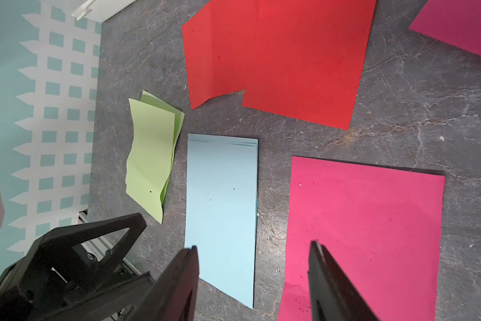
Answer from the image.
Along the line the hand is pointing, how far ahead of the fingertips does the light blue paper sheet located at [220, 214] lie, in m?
0.209 metres
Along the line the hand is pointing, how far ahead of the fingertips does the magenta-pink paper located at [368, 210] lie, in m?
0.121 metres
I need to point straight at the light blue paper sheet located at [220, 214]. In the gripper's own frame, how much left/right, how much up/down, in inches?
Left 1.8 inches, then down 6.9 inches
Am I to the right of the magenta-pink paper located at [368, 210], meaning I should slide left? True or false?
False
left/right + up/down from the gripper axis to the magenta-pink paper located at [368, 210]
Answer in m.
Right 0.123 metres, then down 0.084 metres
